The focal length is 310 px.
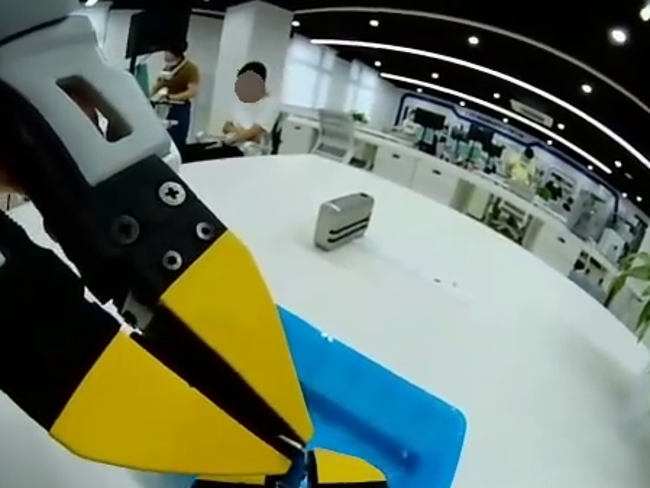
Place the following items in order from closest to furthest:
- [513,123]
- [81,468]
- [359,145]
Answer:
1. [81,468]
2. [359,145]
3. [513,123]

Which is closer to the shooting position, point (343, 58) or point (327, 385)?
point (327, 385)

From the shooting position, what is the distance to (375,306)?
0.338 metres

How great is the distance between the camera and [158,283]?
0.143 feet

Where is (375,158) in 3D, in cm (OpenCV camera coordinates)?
(46.0, -77.5, 265.7)

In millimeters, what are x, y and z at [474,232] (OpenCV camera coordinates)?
(394, -44, 744)

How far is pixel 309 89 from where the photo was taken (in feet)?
15.779

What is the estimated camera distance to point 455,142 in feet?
15.087

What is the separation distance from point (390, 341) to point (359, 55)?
6127 millimetres

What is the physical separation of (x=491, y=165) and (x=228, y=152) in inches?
166.71

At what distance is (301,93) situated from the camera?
15.604 ft

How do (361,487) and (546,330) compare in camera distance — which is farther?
(546,330)

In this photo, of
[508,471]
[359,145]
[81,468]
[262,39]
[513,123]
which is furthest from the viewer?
[513,123]

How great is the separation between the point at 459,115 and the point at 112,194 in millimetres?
6282

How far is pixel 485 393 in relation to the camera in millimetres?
247

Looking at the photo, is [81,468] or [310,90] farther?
[310,90]

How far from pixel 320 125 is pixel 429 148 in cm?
241.6

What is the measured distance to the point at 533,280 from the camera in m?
0.574

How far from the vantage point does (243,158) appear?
2.909ft

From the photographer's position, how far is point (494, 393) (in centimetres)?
25.0

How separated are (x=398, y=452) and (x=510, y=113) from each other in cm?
601.2

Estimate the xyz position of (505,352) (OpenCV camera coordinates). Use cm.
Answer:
(23.0, 12.2, 31.5)

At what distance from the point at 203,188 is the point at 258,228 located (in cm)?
21.0
